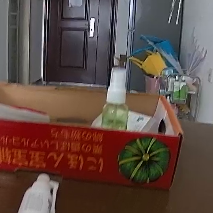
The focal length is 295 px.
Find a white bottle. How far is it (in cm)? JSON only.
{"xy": [37, 208], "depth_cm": 24.8}
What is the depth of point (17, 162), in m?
0.351
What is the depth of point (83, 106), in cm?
53.9
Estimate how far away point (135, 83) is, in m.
2.986
